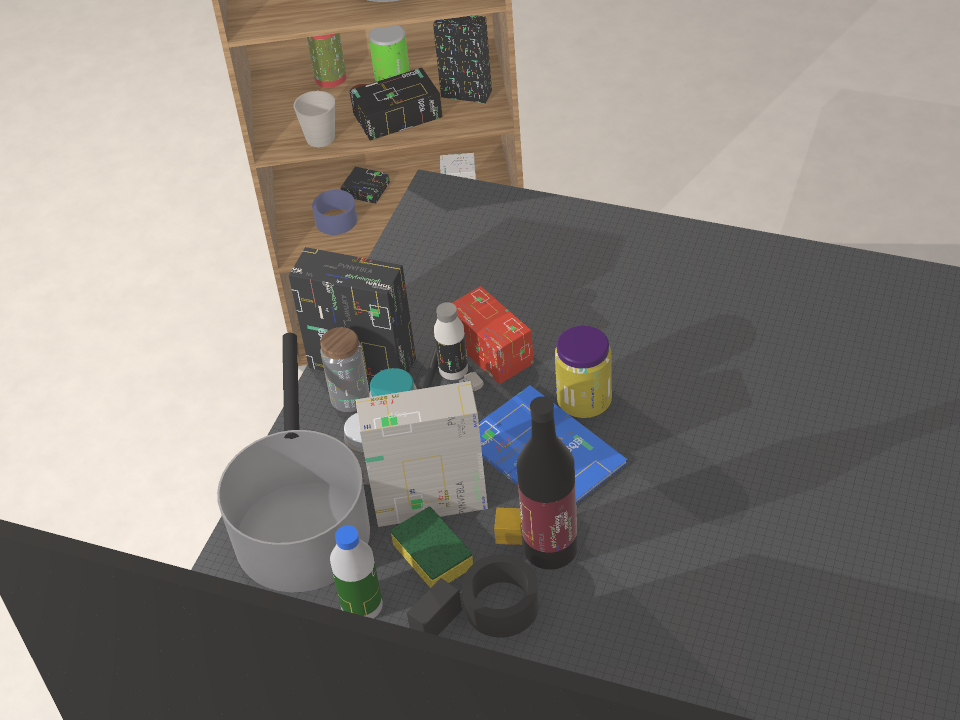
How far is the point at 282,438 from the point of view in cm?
225.1

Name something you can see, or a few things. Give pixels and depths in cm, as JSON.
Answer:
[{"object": "bottle", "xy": [547, 492], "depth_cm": 206.7}]

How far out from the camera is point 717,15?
170.37 inches

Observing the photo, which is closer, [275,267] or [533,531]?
[533,531]

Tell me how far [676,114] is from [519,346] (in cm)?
180.6

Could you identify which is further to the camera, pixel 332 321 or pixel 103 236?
pixel 103 236

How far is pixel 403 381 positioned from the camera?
2290 millimetres

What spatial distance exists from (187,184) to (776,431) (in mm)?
2107

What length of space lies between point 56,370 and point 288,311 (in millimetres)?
579

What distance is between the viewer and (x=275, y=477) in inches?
90.58

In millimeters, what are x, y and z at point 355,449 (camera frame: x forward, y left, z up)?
(2257, 177, -127)

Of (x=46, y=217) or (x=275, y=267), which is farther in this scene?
(x=46, y=217)

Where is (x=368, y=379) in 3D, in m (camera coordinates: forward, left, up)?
(2.455, 0.172, -0.030)

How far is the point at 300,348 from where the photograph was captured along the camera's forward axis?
11.691 feet

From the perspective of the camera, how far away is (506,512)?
221.8 cm

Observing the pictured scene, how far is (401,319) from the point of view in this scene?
2.377 m

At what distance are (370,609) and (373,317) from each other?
44.7 cm

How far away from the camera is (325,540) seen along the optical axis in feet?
6.987
